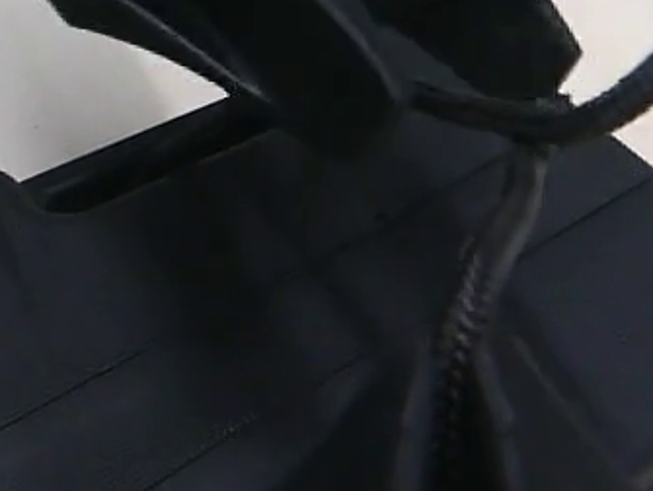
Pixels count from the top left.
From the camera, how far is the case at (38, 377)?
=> approximately 28.2 cm
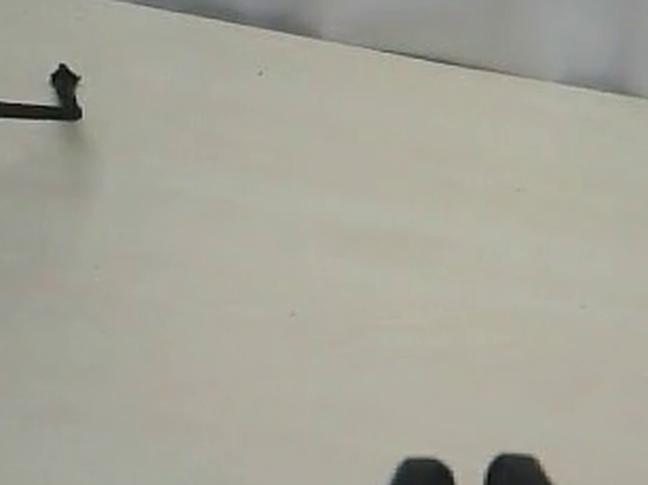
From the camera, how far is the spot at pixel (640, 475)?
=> approximately 38.7 cm
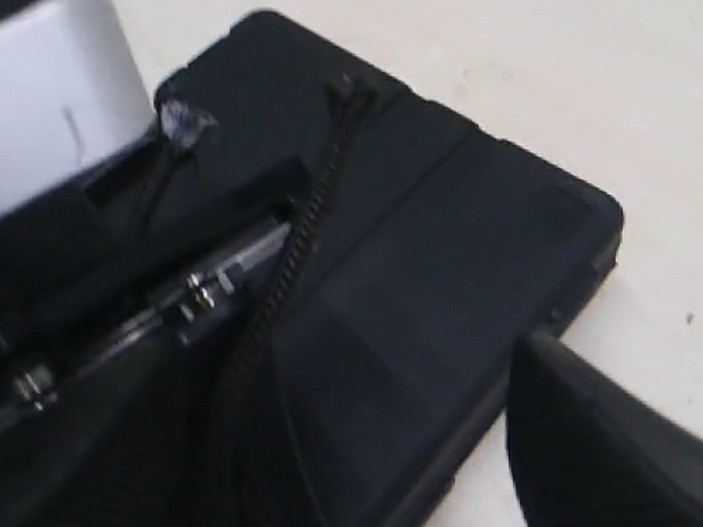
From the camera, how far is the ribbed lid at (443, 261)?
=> approximately 26.8 cm
